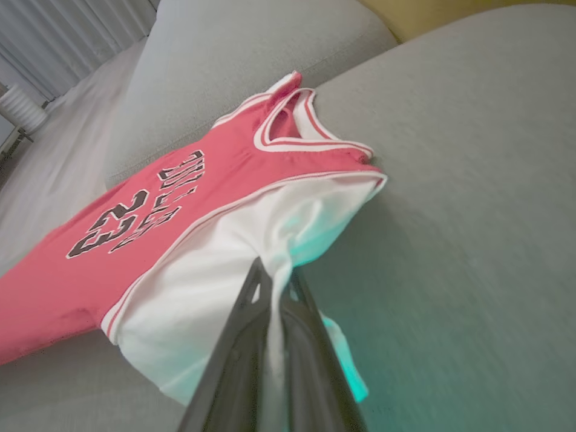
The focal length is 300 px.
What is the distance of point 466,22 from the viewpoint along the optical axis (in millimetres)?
325

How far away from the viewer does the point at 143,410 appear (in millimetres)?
164

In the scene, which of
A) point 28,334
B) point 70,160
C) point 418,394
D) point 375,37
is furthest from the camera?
point 70,160

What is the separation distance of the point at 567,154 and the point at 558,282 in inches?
3.26

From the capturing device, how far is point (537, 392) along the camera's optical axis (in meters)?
0.114

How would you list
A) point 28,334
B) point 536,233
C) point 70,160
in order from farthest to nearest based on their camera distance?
point 70,160, point 28,334, point 536,233

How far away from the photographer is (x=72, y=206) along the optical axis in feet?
4.393

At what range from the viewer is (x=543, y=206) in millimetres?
158

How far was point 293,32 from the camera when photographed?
0.498 meters

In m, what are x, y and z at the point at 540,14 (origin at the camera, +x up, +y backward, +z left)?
(0.184, -0.285, -0.231)

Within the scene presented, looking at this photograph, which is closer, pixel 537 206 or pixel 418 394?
pixel 418 394

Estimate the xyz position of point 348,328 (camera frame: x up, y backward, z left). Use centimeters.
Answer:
(-5.9, -15.2, -3.2)

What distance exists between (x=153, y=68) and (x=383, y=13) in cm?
49.5

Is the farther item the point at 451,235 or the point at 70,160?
the point at 70,160

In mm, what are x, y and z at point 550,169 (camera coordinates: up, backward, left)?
(26, -170, -145)

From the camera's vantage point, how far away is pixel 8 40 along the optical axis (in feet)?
9.213

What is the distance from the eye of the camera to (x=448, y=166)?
7.64 inches

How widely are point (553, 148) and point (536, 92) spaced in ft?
0.185

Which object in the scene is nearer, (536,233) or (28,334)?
(536,233)

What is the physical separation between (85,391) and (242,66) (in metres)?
0.479

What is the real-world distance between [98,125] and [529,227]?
90.92 inches

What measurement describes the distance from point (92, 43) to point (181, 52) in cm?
332.6

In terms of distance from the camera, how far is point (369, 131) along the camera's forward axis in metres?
0.243
